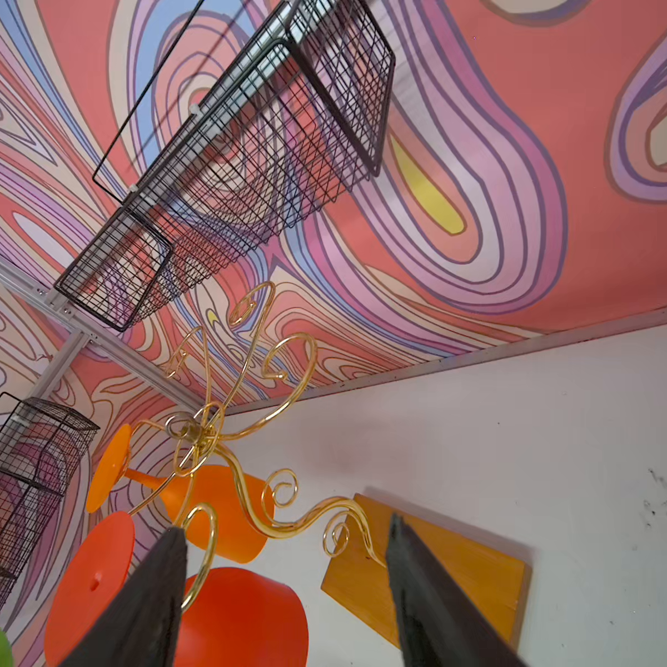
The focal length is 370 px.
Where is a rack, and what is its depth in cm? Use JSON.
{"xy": [277, 144], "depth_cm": 43.6}
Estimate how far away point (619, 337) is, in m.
0.429
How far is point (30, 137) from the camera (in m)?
0.533
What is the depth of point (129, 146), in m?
0.502
